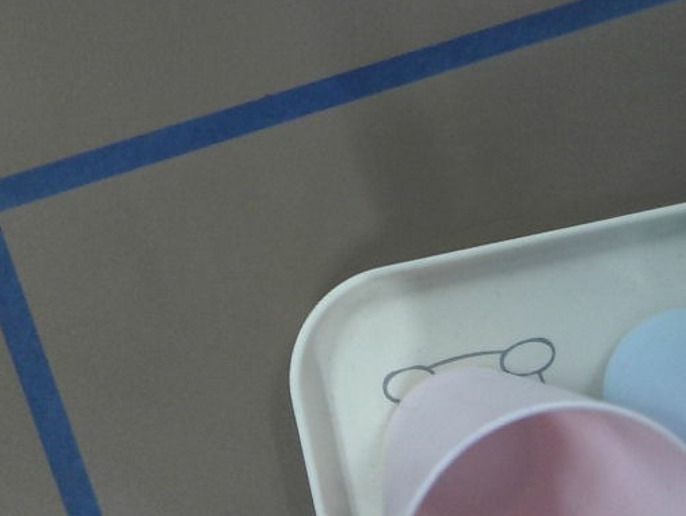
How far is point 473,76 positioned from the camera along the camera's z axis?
0.211 meters

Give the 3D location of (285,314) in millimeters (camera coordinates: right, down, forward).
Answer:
(-19, 19, 210)

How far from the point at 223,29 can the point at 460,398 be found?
0.458 ft

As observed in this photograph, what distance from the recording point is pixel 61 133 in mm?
203

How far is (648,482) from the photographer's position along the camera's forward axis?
175mm

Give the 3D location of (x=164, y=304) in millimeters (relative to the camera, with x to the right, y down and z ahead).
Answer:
(-57, 15, 207)

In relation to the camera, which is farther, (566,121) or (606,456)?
(566,121)

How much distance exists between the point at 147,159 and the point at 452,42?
10.8 cm

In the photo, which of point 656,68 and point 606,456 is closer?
point 606,456

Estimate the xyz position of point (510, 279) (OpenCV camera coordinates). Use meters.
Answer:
(0.057, 0.007, 0.212)

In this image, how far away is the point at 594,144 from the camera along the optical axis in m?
0.215

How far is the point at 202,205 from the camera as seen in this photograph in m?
0.207

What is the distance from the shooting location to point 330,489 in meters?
0.205

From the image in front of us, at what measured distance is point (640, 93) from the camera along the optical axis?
8.49 inches

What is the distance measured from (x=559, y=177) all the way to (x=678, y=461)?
0.318ft

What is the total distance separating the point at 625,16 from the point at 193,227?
16.6 cm

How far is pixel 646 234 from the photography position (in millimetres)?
215

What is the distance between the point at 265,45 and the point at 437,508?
163 mm

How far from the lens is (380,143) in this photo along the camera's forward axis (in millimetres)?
210

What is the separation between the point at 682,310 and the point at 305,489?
140 millimetres

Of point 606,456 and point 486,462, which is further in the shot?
point 486,462
